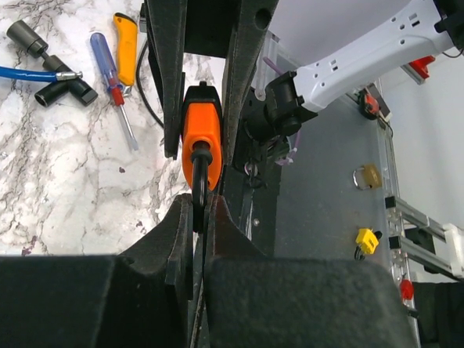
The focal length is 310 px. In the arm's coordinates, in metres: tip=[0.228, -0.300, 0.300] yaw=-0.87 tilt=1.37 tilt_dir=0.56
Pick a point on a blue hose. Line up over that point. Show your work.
Blue hose: at (2, 70)
Going straight down, the gripper lands at: (80, 268)
Gap right in the image ≈ -0.135 m
Gap up in the image ≈ 0.214 m
Image right, in the arm's axes = (cos(yaw), sin(yaw)) = (cos(-0.87), sin(-0.87)) = (0.645, -0.764)
Image up, in the arm's axes = (-sin(yaw), cos(yaw)) = (0.764, 0.645)
Move = gap right × image right + gap up × image up = -0.135 × (0.645, -0.764) + 0.214 × (0.764, 0.645) = (0.076, 0.241) m
Target = tip + move = (0.228, -0.300) + (0.076, 0.241) = (0.304, -0.059) m
Distance to move = √(0.076² + 0.241²) = 0.253 m
Lined up to begin with (within 0.02 m)? 0.253 ≥ 0.02, so no
